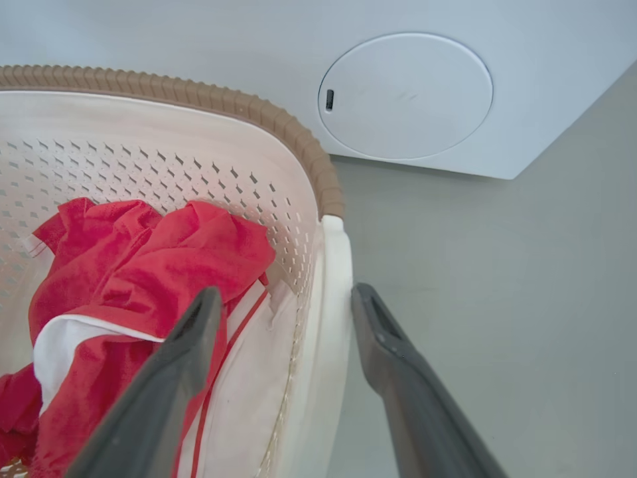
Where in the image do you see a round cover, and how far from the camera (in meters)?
[406, 96], 0.207 meters

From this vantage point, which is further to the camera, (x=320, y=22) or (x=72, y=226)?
(x=72, y=226)

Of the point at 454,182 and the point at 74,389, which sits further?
the point at 454,182

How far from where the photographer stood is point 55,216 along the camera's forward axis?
0.24 meters

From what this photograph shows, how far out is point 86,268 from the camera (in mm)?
236

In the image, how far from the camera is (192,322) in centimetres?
8.6

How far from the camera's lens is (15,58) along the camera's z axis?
21.3 cm

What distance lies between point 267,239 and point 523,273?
0.20m

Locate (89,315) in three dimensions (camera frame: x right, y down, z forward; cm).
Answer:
(-11.7, 3.9, 15.6)

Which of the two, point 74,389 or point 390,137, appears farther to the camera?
point 390,137

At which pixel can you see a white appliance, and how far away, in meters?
[553,80], 0.182 meters

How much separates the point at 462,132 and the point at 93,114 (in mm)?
230

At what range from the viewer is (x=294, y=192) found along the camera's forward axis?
161mm

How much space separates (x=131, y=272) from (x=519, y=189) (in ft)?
0.96

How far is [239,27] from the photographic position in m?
0.17

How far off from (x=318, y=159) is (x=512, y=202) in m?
0.21

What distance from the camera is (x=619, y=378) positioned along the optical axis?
239 millimetres

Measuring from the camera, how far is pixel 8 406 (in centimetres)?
16.3

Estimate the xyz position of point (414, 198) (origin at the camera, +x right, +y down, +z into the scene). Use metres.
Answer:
(0.079, -0.033, 0.283)
